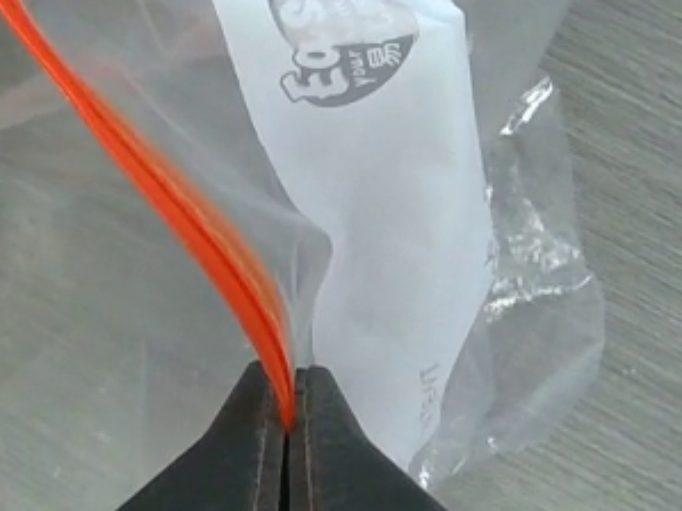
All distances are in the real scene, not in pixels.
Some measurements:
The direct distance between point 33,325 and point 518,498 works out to 7.5in.
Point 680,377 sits 13.0in from the camera.
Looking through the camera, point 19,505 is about 12.9in away.
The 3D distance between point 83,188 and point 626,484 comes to 9.0in.
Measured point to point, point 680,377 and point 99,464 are 8.5in apart.
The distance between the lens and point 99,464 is 12.9in.
